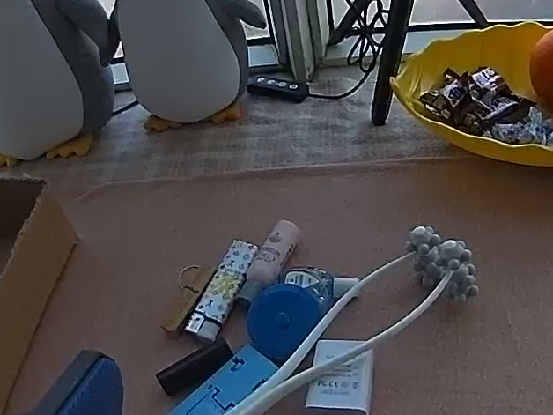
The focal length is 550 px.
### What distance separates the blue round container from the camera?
33.7 cm

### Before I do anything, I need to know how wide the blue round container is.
5.0 cm

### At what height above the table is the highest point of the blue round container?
2.5 cm

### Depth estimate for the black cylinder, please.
32.2 cm

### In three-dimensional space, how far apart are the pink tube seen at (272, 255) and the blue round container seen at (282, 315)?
5.5 cm

